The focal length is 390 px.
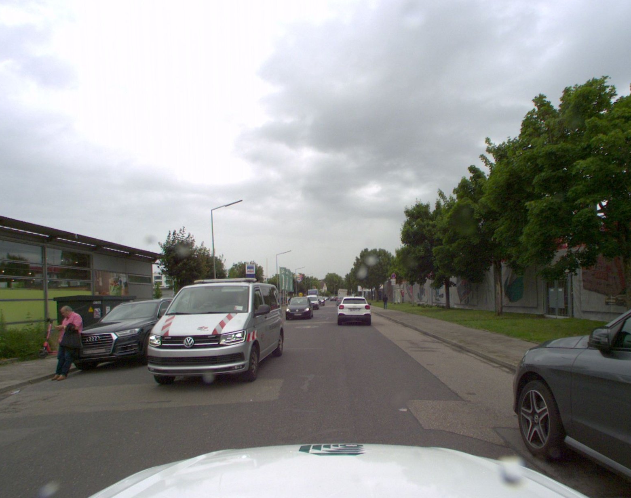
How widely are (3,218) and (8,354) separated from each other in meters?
6.73

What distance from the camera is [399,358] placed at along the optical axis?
30.8 feet

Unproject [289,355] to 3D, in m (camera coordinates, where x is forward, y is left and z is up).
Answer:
(10.19, 0.66, -2.80)

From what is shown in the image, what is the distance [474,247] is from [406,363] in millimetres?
15564

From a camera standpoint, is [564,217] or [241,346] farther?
[564,217]

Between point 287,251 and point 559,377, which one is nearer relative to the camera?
point 559,377

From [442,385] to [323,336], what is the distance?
8.43 metres

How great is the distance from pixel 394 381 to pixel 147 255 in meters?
25.7

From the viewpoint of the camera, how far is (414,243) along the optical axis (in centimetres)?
3104

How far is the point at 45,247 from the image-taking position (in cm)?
1967

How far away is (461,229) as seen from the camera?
20907 millimetres

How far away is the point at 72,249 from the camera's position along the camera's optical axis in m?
21.5

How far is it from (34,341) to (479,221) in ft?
75.3

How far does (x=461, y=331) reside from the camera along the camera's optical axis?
15.1m

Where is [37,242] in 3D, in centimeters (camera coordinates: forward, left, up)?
(1931, 1323, 21)

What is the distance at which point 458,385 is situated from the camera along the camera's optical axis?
6.60m

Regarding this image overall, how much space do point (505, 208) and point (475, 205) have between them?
18.6ft

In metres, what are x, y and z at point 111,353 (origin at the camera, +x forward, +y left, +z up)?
(9.10, 4.76, -2.44)

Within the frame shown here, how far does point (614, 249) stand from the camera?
478 inches

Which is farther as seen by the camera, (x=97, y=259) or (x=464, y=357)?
(x=97, y=259)

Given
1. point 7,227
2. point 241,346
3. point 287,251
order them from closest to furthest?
point 241,346, point 7,227, point 287,251

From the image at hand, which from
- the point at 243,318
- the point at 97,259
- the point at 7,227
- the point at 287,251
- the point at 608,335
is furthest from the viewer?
the point at 287,251

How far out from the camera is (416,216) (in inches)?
1275
